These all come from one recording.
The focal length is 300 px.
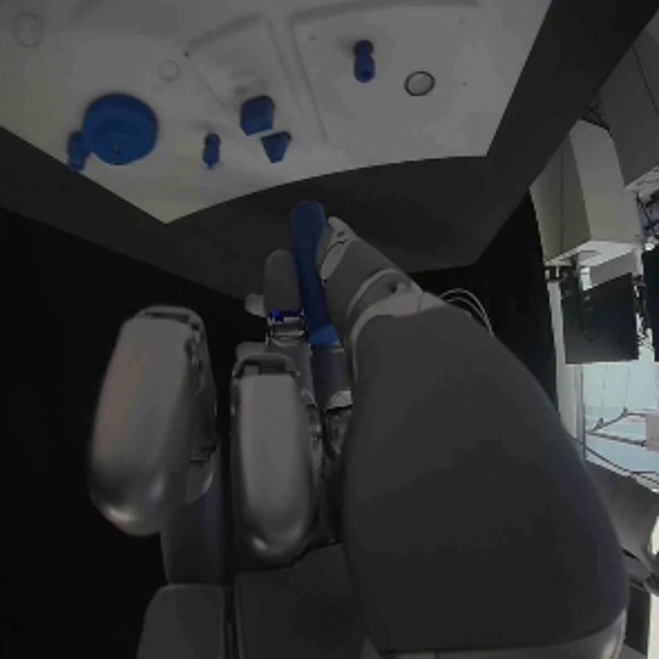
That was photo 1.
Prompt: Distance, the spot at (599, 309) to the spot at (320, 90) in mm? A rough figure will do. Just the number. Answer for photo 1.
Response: 1847

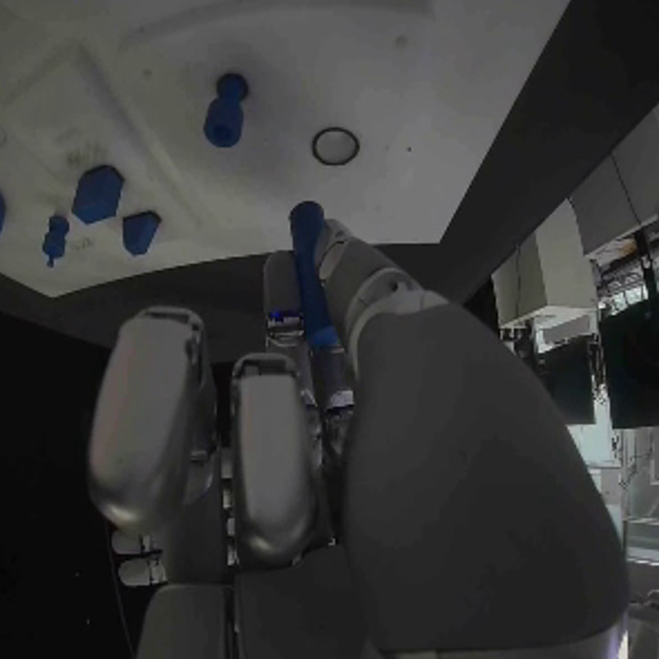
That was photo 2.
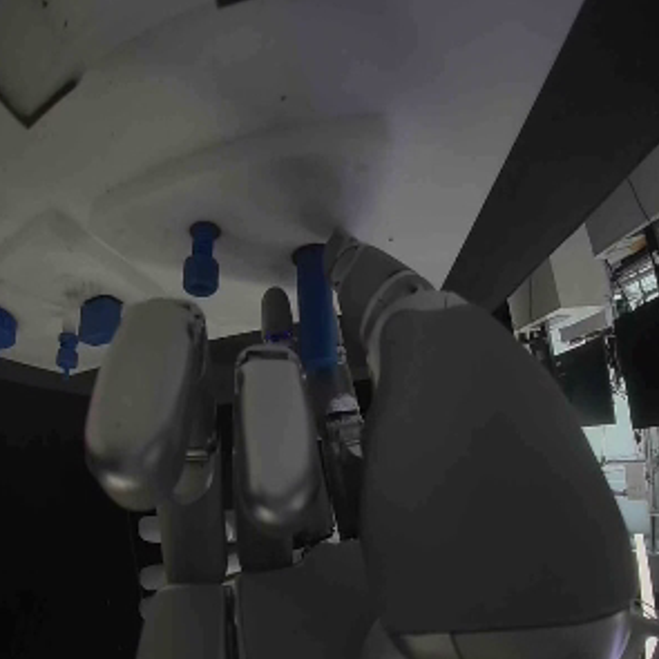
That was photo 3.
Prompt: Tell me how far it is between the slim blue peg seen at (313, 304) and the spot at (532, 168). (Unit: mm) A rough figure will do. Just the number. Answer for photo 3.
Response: 112

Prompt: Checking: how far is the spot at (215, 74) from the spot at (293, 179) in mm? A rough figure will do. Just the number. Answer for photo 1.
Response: 147

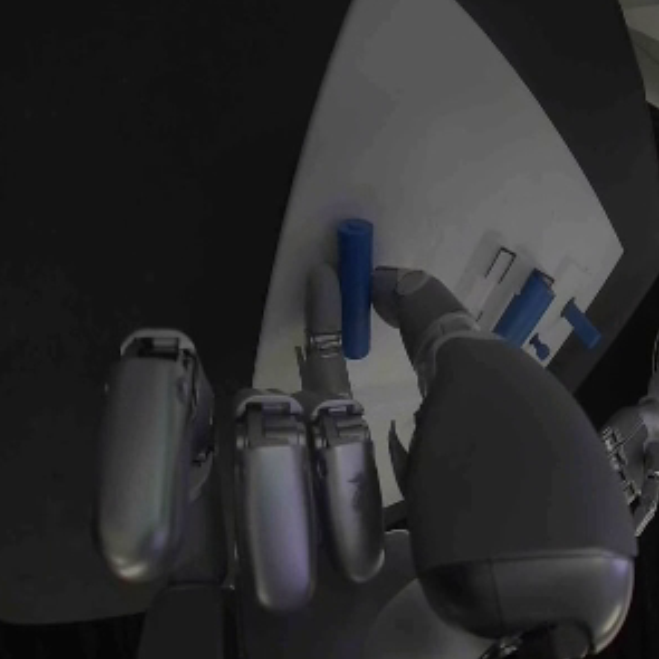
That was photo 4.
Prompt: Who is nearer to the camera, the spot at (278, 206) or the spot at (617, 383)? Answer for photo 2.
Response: spot at (278, 206)

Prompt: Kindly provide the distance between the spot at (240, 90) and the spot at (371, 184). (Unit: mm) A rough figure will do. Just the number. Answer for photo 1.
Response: 191

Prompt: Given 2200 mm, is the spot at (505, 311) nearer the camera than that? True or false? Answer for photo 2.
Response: true

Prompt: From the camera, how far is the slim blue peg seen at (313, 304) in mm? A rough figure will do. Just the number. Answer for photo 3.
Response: 133

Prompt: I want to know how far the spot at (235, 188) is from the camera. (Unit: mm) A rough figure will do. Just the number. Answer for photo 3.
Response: 99

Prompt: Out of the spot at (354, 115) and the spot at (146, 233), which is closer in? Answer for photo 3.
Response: spot at (354, 115)

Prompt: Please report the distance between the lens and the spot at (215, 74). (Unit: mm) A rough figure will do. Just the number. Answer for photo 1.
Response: 174

